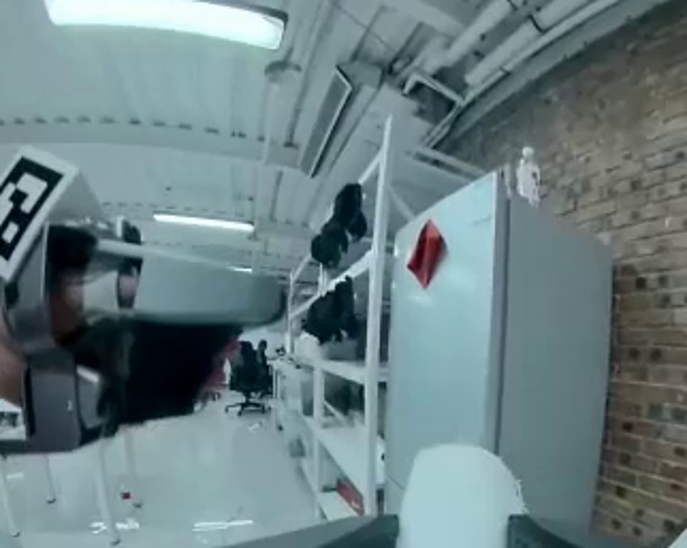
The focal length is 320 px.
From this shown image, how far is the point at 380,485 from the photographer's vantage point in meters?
0.96

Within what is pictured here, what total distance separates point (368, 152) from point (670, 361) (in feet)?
7.69

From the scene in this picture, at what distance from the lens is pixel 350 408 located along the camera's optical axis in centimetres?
227.1

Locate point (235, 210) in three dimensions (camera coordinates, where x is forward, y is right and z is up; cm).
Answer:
(473.9, -149.6, 90.0)

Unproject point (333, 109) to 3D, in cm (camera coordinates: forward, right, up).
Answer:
(214.1, -10.1, 106.5)

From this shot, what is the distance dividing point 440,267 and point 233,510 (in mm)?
2119

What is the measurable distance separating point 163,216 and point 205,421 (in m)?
2.71

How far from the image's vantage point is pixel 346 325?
4.220 feet

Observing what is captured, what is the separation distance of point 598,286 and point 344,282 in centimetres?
92.5

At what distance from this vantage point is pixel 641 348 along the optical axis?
663 millimetres

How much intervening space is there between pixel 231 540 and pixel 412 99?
2.71 metres

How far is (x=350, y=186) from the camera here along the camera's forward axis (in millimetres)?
1419

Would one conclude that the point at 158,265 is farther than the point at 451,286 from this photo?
No

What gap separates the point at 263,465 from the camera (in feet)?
8.68

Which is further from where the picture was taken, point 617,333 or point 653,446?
point 617,333

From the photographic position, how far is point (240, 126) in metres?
2.92

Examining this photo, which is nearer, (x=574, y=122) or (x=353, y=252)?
(x=574, y=122)

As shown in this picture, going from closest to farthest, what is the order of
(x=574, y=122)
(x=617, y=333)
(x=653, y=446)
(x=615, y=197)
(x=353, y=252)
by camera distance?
1. (x=653, y=446)
2. (x=617, y=333)
3. (x=615, y=197)
4. (x=574, y=122)
5. (x=353, y=252)

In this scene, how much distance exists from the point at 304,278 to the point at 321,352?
2053mm

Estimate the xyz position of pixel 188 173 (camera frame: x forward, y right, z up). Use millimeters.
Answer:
(3778, -1755, 1152)

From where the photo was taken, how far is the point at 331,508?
155.1 centimetres

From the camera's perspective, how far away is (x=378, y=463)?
3.470 feet

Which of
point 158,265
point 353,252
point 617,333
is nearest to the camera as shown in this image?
point 158,265
